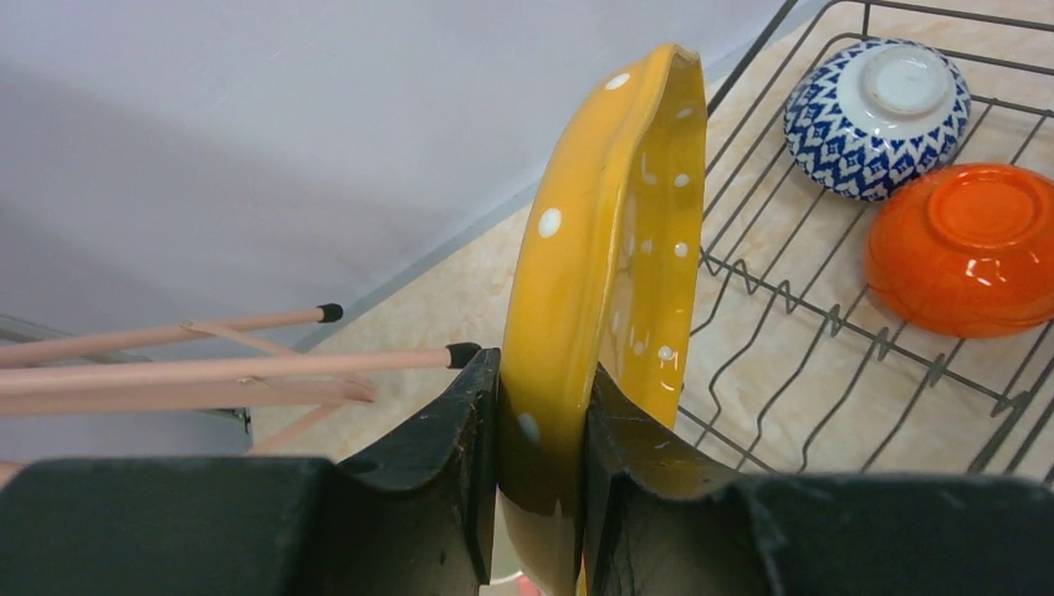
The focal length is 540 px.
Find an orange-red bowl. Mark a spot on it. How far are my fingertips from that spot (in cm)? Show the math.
Where the fingertips would meet: pixel (536, 368), depth ≈ 14.9 cm
Orange-red bowl: pixel (960, 239), depth ≈ 29.2 cm
Forward = object depth - fingertip depth = 29.2 - 14.9 = 14.3 cm
Right of the fingertips ≈ 23.4 cm
Down from the fingertips ≈ -5.2 cm
Total distance = sqrt(forward^2 + right^2 + down^2) = sqrt(14.3^2 + 23.4^2 + (-5.2)^2) = 27.9 cm
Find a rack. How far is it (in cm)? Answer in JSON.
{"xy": [832, 390], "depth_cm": 36.0}
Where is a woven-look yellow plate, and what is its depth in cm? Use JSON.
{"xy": [609, 253], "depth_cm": 10.7}
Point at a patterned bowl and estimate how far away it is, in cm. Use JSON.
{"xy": [876, 112], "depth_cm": 33.7}
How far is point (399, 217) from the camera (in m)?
0.537
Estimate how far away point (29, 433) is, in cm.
44.0
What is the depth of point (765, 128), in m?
0.455
